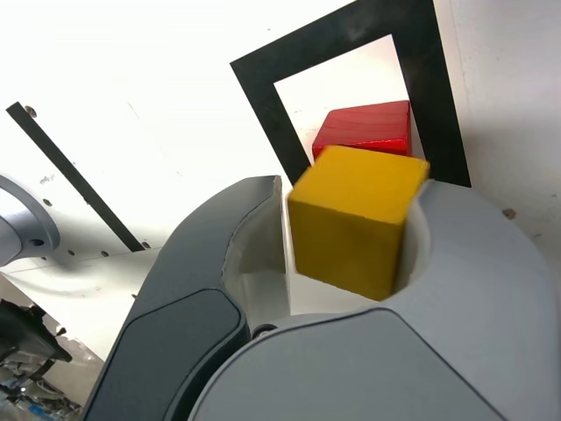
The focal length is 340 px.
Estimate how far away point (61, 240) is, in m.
0.354
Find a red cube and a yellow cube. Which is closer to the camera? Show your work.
Red cube: pixel (379, 127), depth ≈ 14.8 cm
Yellow cube: pixel (349, 202), depth ≈ 10.6 cm
Compare the depths: 10.6 < 14.8
Closer: yellow cube
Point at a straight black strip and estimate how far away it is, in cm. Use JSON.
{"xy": [16, 111], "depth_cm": 25.4}
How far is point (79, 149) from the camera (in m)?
0.259
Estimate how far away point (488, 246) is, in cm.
7.2
